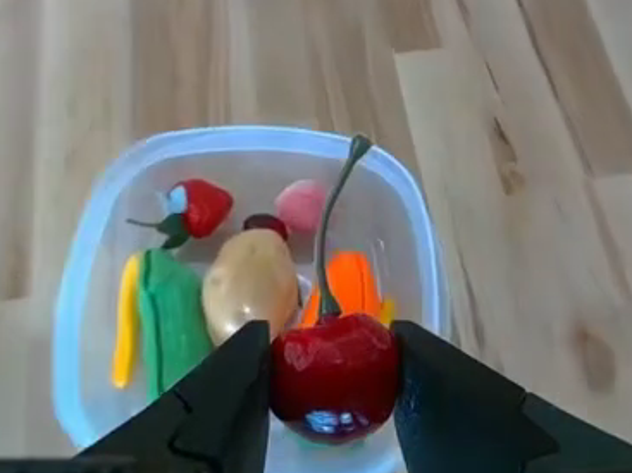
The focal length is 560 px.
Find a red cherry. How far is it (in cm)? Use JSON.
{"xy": [336, 358], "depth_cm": 9.5}
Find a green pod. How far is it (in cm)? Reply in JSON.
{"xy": [171, 313], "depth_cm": 27.3}
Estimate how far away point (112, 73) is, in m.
0.360
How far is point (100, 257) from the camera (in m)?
0.322
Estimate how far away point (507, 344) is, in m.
0.289
